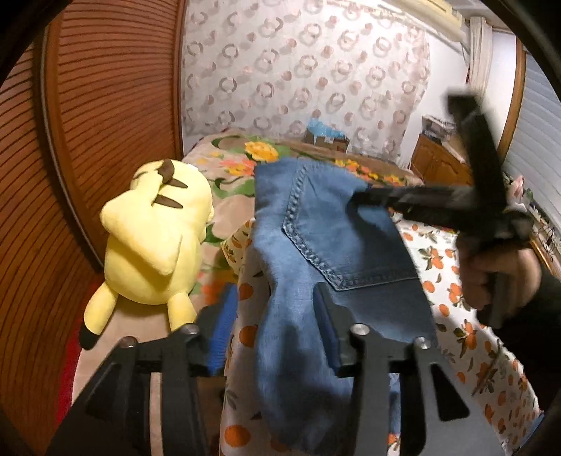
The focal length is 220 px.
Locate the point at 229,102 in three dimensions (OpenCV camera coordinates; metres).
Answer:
(-0.390, -1.138, 1.572)

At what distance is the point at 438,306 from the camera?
0.668 feet

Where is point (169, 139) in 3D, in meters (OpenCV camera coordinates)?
(-0.478, -0.437, 0.829)

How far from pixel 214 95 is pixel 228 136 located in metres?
0.840

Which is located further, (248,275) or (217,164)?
(217,164)

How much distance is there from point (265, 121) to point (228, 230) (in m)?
1.475

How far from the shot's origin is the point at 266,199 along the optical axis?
202 millimetres

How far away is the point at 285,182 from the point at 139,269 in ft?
0.969

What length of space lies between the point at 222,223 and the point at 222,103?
1.500 metres

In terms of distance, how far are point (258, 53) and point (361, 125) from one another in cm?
110.4

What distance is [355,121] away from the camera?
1.659 m

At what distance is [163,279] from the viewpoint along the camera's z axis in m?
0.349

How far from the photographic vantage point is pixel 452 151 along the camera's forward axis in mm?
1279

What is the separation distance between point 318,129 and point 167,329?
5.810 ft

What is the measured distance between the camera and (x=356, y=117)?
1.633 m

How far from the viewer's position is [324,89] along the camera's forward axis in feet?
4.905

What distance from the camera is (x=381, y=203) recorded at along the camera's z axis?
17.8 centimetres

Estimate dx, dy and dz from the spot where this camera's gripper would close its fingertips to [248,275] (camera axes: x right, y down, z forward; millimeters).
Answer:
(-26, 5, 81)

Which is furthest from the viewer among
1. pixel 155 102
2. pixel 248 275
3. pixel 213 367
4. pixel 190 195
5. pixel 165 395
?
pixel 155 102

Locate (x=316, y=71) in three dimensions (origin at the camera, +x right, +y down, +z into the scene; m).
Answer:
(0.342, -1.350, 1.389)

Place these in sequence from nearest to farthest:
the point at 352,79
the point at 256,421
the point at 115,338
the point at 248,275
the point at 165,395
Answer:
1. the point at 165,395
2. the point at 256,421
3. the point at 248,275
4. the point at 115,338
5. the point at 352,79

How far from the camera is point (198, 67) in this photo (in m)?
1.329

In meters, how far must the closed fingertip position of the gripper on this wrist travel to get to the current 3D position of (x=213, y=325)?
0.054

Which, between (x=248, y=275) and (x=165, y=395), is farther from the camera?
(x=248, y=275)

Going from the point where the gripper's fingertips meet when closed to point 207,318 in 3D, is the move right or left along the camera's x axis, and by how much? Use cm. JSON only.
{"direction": "left", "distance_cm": 2.9}

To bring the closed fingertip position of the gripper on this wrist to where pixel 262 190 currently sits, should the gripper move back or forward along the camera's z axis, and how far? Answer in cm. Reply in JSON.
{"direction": "forward", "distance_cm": 7.9}

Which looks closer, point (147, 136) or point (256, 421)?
point (256, 421)
